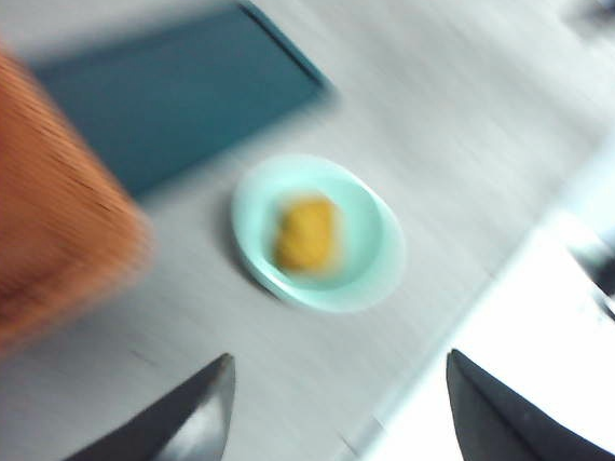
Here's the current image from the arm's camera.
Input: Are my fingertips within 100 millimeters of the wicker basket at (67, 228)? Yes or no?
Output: no
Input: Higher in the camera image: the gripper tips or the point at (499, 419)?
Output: the gripper tips
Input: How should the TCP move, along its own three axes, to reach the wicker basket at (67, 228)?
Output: left 184 millimeters, down 32 millimeters, forward 206 millimeters
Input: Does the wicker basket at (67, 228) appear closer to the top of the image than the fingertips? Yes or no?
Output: yes
